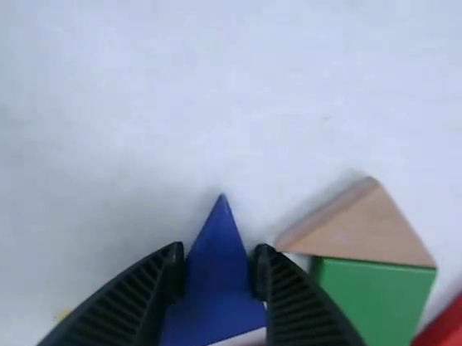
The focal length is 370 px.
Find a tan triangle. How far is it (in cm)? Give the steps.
Location: (359, 219)
Endpoints: (354, 259), (362, 178)
Size in pixels = √((362 − 354)² + (259 − 178)²) = 81 px
True size ≈ 2.3 cm
Depth = focal length × true size ÷ size in pixels = 370 × 2.3 ÷ 81 = 10.5 cm
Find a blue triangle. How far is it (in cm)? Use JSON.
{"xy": [216, 290], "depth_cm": 11.8}
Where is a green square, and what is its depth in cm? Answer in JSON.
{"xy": [371, 299], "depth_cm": 11.1}
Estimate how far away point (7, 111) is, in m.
0.100
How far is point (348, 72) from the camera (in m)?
0.094
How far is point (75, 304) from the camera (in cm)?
12.4
